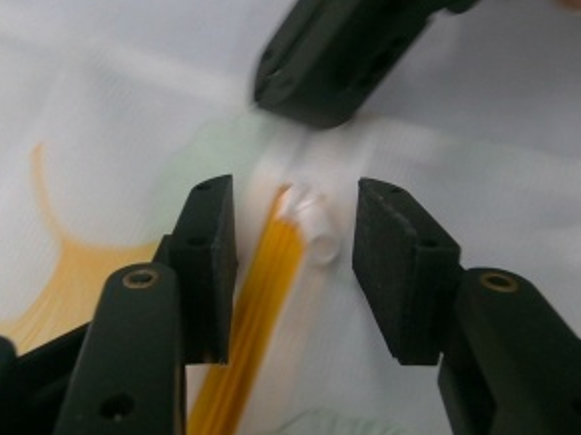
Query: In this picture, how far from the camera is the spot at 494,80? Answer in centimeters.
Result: 13.4
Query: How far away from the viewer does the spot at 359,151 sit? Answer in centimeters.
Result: 11.8
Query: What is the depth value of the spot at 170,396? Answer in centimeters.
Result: 4.7
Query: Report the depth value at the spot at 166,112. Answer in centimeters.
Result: 12.0
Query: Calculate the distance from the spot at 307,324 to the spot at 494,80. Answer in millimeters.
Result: 94
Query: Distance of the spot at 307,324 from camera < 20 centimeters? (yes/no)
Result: yes
